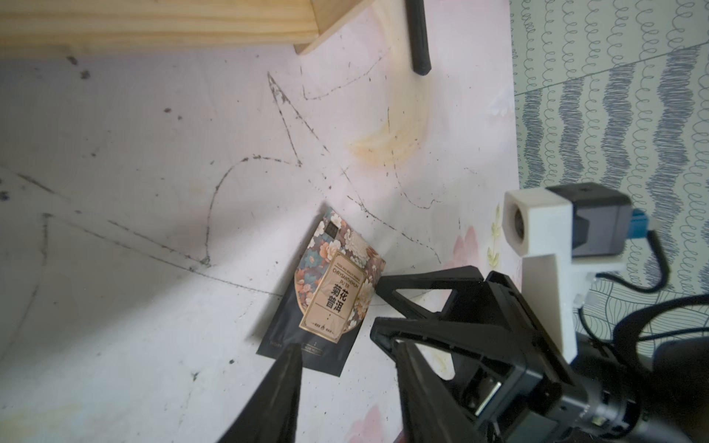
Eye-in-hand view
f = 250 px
What is the distance between the camera and the surface at (357, 24)? Reply in plain English.
The surface at (357, 24) sits 7.1 inches from the camera.
the depth at the surface at (393, 42)? Reply in plain English.
The surface at (393, 42) is at a depth of 8.1 inches.
How far apart, point to point, are the surface at (357, 24) and the surface at (352, 363)? Reply in plain English.
The direct distance between the surface at (357, 24) and the surface at (352, 363) works out to 9.3 inches.
